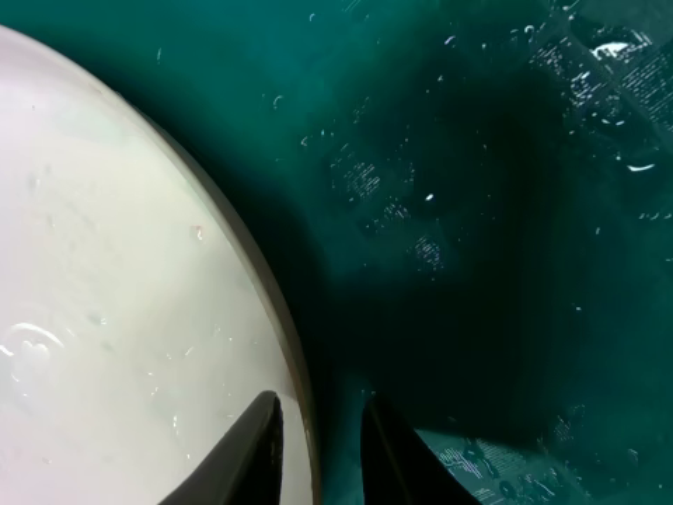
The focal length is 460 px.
<question>Which is at less depth: the surface at (83, 427) or the surface at (271, 386)? Tell me briefly.</question>
<answer>Looks like the surface at (271, 386).</answer>
<question>Between the surface at (83, 427) and the surface at (167, 188), how far is it? Tell me briefly.</question>
<answer>About 0.077 metres.</answer>
<question>How far is the surface at (433, 101) from me, looking through this camera? Tell me briefly.</question>
<answer>Close to 0.086 metres.</answer>
<question>distance between the surface at (167, 465) and the surface at (468, 256)? Answer in a sentence.</question>
<answer>The distance is about 0.096 metres.</answer>
<question>Depth to the surface at (167, 188), please. Tell me briefly.</question>
<answer>0.103 metres.</answer>
<question>Distance of the surface at (63, 41) from the lens? Tell me briefly.</question>
<answer>Around 0.106 metres.</answer>
